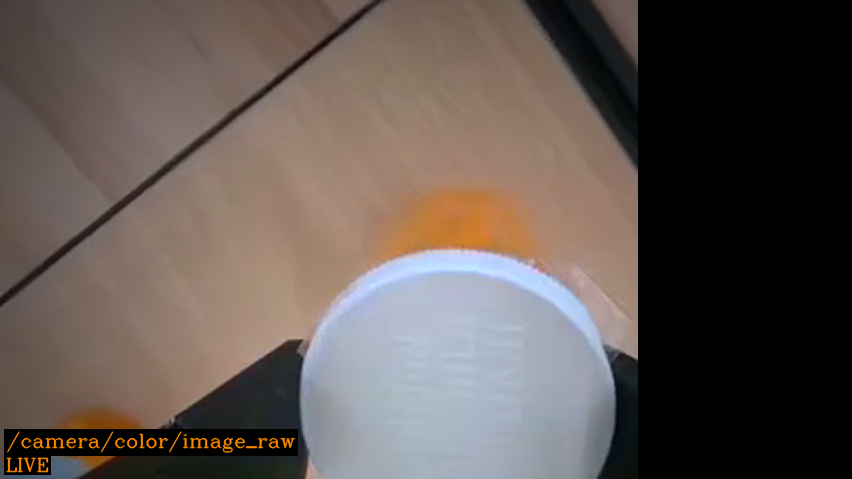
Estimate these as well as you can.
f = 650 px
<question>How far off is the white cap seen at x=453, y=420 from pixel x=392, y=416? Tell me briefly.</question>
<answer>approx 0.009 metres</answer>
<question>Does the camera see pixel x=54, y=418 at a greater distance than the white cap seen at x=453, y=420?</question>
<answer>Yep</answer>
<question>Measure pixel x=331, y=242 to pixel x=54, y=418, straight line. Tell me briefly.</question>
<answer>~0.092 metres</answer>
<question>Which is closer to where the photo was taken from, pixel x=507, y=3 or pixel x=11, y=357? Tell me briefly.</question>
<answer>Pixel x=507, y=3, by the look of it.</answer>
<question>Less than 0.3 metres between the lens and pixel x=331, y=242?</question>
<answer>Yep</answer>
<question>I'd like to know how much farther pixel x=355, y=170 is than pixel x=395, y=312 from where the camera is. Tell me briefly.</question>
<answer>Just about 0.074 metres.</answer>
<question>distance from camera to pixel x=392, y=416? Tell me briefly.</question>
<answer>Around 0.092 metres.</answer>
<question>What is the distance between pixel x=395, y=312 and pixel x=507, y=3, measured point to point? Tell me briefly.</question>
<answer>Close to 0.098 metres.</answer>
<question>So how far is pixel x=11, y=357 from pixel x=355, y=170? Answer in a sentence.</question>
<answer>They're about 0.107 metres apart.</answer>
